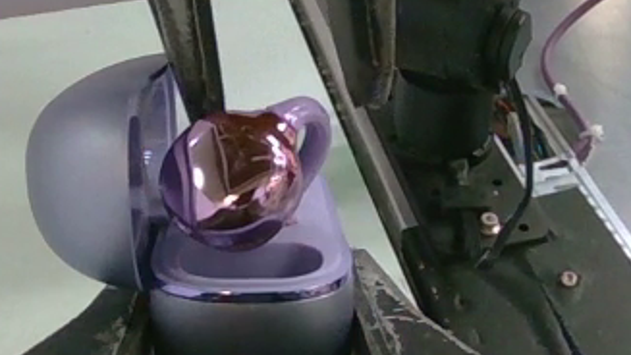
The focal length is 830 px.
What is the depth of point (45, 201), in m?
0.107
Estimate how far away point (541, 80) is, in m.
0.606
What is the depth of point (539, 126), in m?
0.565
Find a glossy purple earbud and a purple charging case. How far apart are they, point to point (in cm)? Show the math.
Glossy purple earbud: pixel (244, 161), depth ≈ 10.9 cm
Purple charging case: pixel (255, 305), depth ≈ 10.1 cm
Offset in the image plane ≈ 1.8 cm
Depth offset = 10.9 − 10.1 = 0.8 cm
Straight-line distance = √(offset in the image plane² + depth offset²) = √(1.8² + 0.8²) = 2.0 cm
